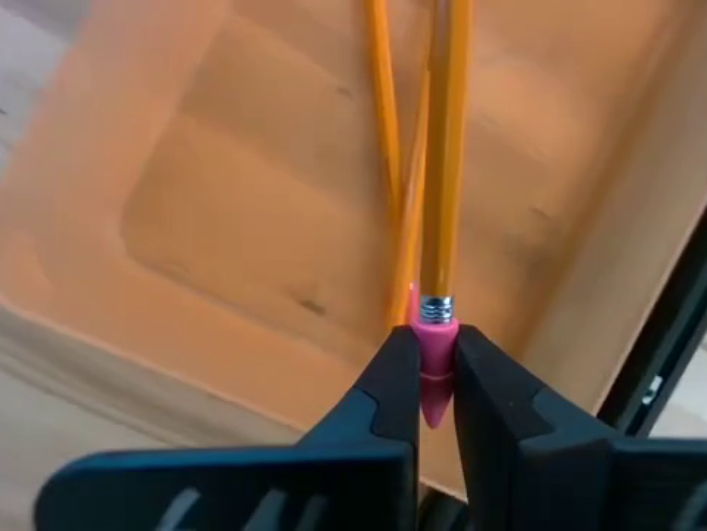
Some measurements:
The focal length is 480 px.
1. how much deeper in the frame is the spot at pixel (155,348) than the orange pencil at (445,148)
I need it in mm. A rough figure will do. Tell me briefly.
Something like 120 mm.
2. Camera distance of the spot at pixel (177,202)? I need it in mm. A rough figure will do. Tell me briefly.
The spot at pixel (177,202) sits about 198 mm away.
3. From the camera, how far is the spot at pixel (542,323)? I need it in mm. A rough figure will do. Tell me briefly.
Depth: 214 mm.
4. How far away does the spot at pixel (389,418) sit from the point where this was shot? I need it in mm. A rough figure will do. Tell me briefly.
About 65 mm from the camera.
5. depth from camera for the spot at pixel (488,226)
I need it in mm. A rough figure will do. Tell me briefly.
The spot at pixel (488,226) sits about 213 mm away.
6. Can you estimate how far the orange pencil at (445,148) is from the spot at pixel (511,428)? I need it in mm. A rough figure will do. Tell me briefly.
Looks like 48 mm.
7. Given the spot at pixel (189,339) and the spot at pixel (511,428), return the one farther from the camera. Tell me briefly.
The spot at pixel (189,339) is the more distant one.
